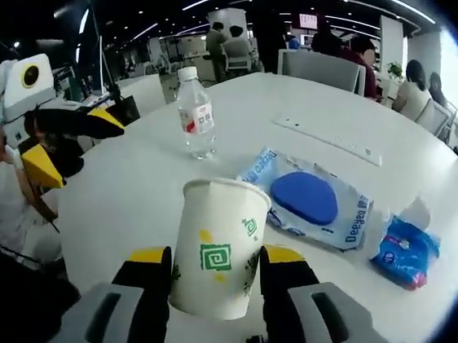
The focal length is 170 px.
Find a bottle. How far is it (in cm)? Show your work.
Location: (194, 103)
Edges: (180, 115), (211, 110)
Size in the image = √((211 - 180)² + (115 - 110)²) = 31 px
Physical size ≈ 5.5 cm
Distance = focal length · physical size / size in the image = 170 · 5.5 / 31 = 30.2 cm
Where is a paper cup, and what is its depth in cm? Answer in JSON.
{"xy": [223, 218], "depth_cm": 9.3}
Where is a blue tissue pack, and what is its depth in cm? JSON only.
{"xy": [337, 225], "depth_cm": 18.4}
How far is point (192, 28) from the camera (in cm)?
403.2
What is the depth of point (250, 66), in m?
2.487
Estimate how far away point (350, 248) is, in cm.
14.9
